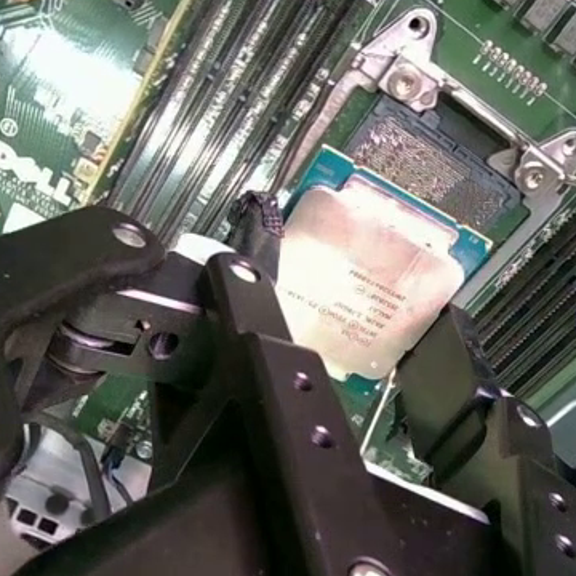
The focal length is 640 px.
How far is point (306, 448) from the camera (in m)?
0.077
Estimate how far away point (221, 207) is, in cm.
19.4
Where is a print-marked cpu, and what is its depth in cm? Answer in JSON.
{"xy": [380, 295], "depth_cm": 15.2}
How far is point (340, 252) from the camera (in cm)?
14.6
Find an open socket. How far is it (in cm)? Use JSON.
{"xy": [442, 159], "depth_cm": 18.3}
